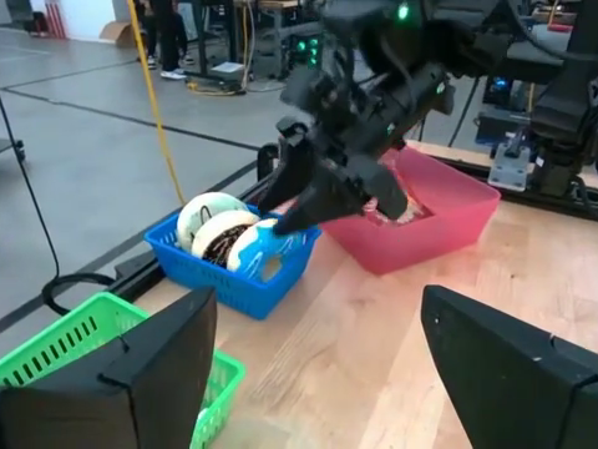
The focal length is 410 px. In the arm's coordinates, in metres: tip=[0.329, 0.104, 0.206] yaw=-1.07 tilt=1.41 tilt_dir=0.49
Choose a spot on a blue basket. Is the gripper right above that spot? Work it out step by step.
Blue basket: at (251, 297)
Spot straight below the gripper: below the picture
Offset right in the picture ≈ -0.035 m
Offset up in the picture ≈ 0.204 m
Picture right, in the arm's axes = (cos(yaw), sin(yaw)) = (cos(-1.07), sin(-1.07)) = (0.480, -0.877)
Picture up, in the arm's axes = (-sin(yaw), cos(yaw)) = (0.877, 0.480)
Move = offset right × picture right + offset up × picture up = -0.035 × (0.480, -0.877) + 0.204 × (0.877, 0.480) = (0.162, 0.129) m
Goal = tip + move = (0.329, 0.104) + (0.162, 0.129) = (0.491, 0.233) m
Length of the move = √(0.162² + 0.129²) = 0.207 m
Lined up (within 0.02 m)? 0.207 ≥ 0.02, so no
